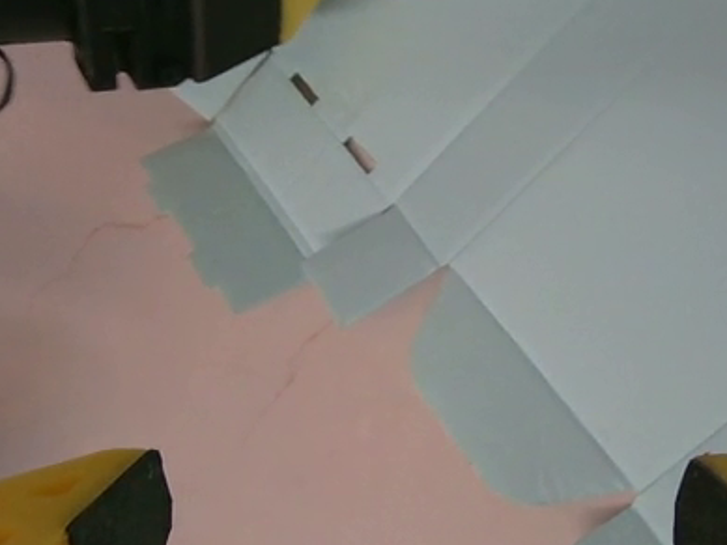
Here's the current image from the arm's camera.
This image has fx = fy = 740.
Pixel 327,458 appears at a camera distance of 0.298 metres.
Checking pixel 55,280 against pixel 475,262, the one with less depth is pixel 475,262.
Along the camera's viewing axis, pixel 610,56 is 0.256 metres out.
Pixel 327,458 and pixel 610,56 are 0.188 metres apart.
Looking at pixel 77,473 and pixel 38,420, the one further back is pixel 38,420.
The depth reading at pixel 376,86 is 0.312 metres.
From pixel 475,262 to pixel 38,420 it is 0.262 metres.
